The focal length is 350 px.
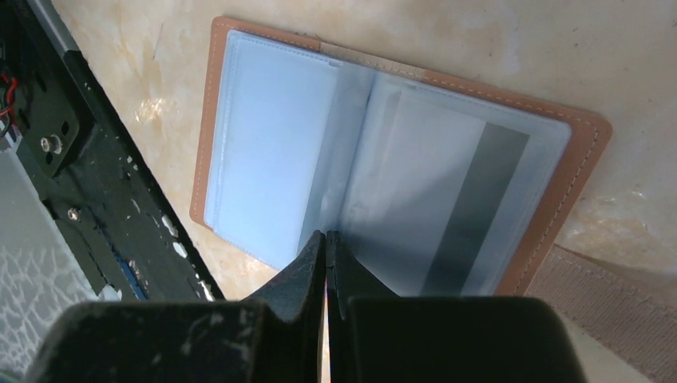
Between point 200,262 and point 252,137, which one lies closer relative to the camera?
point 252,137

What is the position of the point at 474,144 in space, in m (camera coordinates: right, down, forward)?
(0.046, -0.017, 0.116)

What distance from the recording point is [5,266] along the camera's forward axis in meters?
0.33

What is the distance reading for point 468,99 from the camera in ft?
0.37

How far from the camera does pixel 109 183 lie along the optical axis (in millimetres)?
227

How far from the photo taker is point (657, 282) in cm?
10.3

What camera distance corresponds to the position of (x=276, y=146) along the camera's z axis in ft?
0.50

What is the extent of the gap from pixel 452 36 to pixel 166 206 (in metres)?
0.18

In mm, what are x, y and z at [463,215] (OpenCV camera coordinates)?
(44, 8, 123)

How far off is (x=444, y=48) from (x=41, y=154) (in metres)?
0.28

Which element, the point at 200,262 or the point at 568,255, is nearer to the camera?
the point at 568,255

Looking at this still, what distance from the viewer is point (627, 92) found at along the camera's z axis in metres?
0.10

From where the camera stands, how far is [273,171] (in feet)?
0.51

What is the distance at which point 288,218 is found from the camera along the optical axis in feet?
0.52

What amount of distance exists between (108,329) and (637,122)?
12.9cm

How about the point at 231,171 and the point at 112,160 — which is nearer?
the point at 231,171

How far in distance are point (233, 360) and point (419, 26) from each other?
0.12 metres

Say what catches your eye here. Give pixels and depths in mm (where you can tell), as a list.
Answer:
- card holder (399, 159): 130 mm
- clear sleeves (351, 159)
